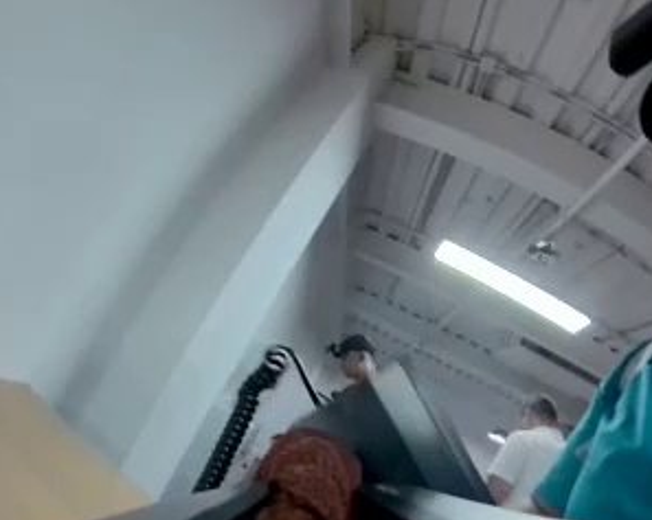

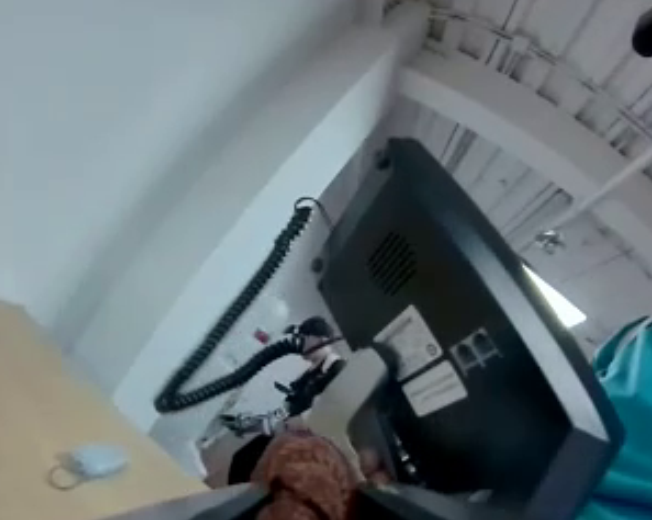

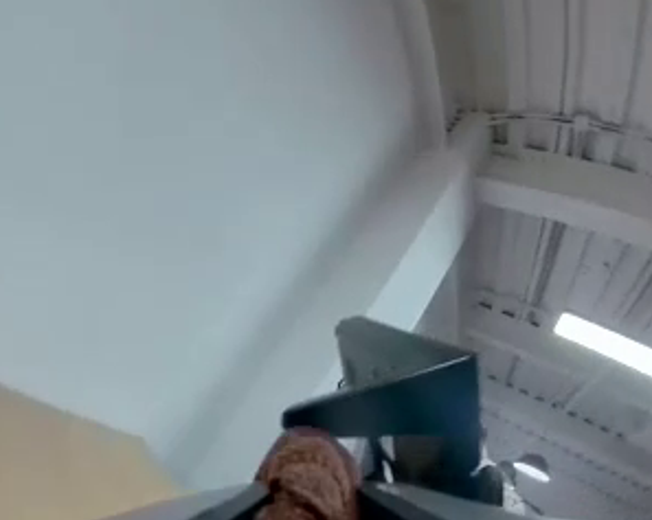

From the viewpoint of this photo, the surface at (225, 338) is 3.3 feet away.
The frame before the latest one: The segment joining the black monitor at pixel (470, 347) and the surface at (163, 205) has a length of 3.8 feet.
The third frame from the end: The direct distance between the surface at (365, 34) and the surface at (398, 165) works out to 3.4 feet.
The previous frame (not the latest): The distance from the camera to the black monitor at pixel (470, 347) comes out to 0.4 feet.
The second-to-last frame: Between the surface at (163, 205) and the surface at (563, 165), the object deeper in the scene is the surface at (563, 165).
